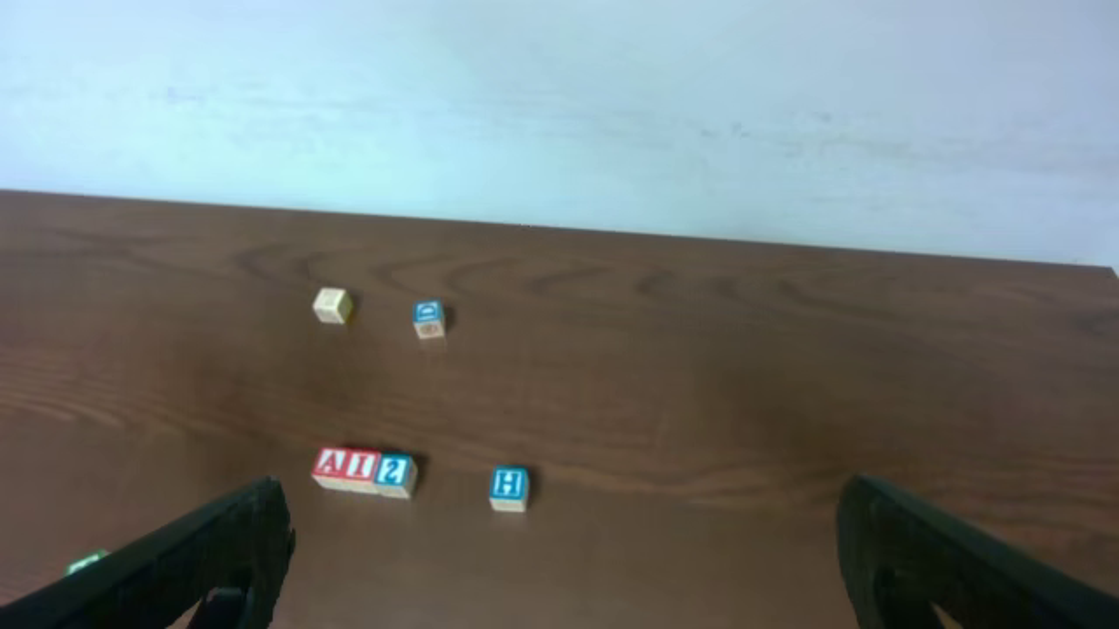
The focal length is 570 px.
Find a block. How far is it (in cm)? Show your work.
Position in the image: (511, 477)
Edges: (509, 467), (509, 511)
Size in the image = 511 - 467 = 44 px
Real size: about 3.8 cm
Distance from the camera = focal length * real size / size in the image = 570 * 3.8 / 44 = 49.2 cm
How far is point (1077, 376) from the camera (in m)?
0.58
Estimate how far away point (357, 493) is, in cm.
54.5
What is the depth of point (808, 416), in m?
0.57
